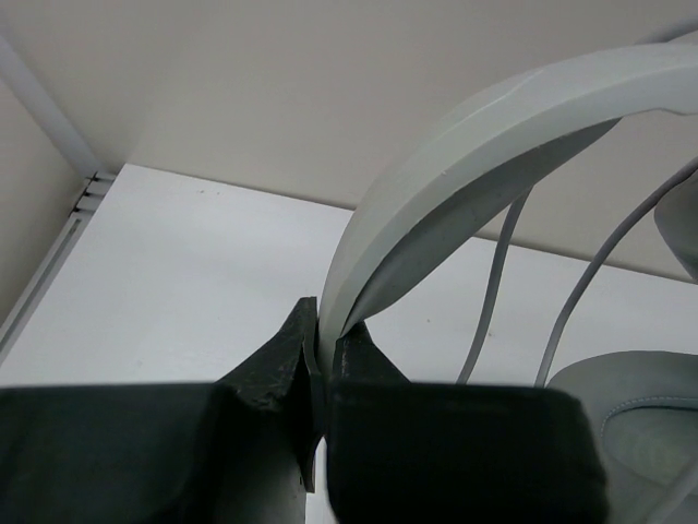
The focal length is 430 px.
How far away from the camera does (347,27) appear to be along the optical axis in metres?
0.388

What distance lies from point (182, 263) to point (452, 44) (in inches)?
16.57

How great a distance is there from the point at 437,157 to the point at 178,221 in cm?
57.9

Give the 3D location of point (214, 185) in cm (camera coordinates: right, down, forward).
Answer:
(-20.2, -12.2, 64.2)

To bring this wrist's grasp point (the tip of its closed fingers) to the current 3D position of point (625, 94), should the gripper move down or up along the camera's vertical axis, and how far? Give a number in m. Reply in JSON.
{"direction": "up", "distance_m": 0.050}

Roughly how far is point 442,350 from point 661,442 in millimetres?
395

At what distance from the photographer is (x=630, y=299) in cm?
59.1

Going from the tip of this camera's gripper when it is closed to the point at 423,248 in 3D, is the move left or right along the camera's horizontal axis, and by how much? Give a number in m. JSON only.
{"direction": "right", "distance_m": 0.025}

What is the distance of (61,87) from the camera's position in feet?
1.773

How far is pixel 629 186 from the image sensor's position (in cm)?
47.8

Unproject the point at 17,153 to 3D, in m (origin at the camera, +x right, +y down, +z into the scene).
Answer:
(-0.421, -0.143, 0.538)

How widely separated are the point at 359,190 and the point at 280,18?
0.817 feet

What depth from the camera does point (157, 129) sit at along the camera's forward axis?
0.571 metres

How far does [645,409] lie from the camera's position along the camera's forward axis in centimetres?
16.0

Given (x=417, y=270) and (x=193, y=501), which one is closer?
(x=193, y=501)

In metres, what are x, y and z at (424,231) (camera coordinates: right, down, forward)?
(0.019, -0.008, 0.105)

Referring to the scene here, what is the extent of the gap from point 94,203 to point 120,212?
0.059 meters

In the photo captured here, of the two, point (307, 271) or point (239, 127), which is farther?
point (307, 271)

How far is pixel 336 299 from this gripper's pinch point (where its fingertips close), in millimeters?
43

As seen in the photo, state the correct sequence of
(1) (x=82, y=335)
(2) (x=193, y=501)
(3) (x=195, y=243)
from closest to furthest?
(2) (x=193, y=501) → (1) (x=82, y=335) → (3) (x=195, y=243)

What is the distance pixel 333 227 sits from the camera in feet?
2.030

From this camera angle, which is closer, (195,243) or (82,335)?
(82,335)

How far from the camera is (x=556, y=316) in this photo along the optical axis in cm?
57.3

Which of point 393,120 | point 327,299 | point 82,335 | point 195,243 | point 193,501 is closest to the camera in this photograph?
point 193,501

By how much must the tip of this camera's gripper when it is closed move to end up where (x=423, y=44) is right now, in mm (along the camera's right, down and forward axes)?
(74, -218, 237)

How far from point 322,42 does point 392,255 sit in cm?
37.0

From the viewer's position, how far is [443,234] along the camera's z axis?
0.108 metres
